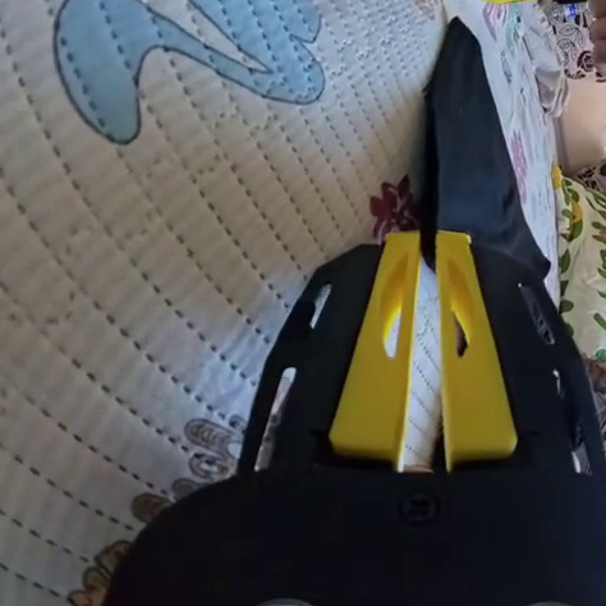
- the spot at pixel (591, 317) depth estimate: 126.8 cm
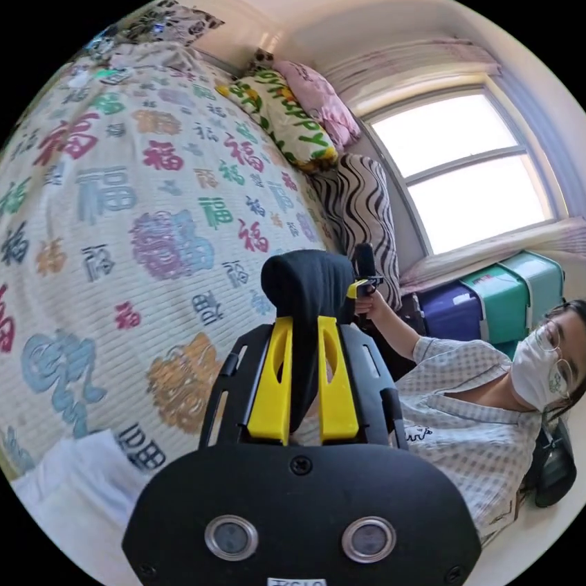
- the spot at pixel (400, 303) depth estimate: 136.8 cm
